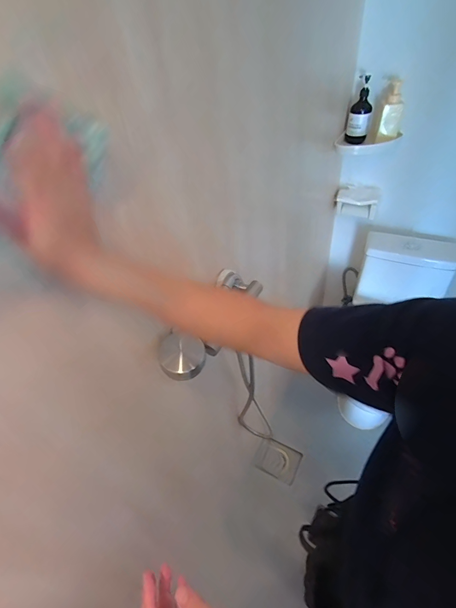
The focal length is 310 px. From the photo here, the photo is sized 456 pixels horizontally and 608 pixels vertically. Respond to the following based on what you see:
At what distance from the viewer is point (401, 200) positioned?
1245mm

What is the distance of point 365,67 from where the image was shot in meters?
1.019

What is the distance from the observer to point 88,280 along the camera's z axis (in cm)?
31.9

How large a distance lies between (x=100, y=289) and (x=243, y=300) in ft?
0.513

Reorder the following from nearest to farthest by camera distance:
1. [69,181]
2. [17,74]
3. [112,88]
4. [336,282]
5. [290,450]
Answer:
1. [17,74]
2. [69,181]
3. [112,88]
4. [290,450]
5. [336,282]

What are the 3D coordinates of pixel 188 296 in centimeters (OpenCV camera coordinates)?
(-4.4, -0.8, 34.1)

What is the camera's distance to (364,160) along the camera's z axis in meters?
1.118

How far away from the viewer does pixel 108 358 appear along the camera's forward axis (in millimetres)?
425

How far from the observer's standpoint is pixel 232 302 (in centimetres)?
34.3

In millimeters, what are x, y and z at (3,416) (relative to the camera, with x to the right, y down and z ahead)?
(-237, 119, 323)

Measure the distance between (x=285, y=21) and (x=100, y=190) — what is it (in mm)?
1181

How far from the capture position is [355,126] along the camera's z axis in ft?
3.567

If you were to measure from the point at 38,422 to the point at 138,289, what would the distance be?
20.0cm

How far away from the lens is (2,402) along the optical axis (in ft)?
1.044

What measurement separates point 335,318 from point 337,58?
1.218 m

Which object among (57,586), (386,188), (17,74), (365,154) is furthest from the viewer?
(386,188)

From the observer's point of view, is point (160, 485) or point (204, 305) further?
point (160, 485)

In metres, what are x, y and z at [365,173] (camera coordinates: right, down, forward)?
(0.533, -0.506, 1.191)

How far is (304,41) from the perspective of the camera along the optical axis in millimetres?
1119

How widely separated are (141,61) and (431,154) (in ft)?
3.302

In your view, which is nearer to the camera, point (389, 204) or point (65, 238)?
point (65, 238)

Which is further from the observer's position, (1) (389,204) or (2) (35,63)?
(1) (389,204)

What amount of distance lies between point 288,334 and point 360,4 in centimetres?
112.6
